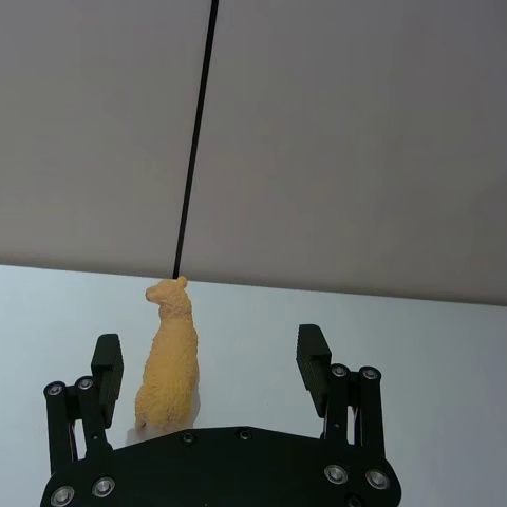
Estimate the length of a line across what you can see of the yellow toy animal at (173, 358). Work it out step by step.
Real size ≈ 2.6 cm
Opposite edges: (147, 358), (198, 358)
Size in the image = 198 − 147 = 51 px
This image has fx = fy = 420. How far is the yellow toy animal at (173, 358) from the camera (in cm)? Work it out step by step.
Depth = focal length × real size ÷ size in the image = 420 × 2.6 ÷ 51 = 21.4 cm
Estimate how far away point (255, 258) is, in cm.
33.5
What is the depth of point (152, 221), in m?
0.313
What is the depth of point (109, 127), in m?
0.266
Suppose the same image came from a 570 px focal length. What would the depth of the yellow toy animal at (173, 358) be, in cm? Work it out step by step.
Depth = focal length × real size ÷ size in the image = 570 × 2.6 ÷ 51 = 29.1 cm
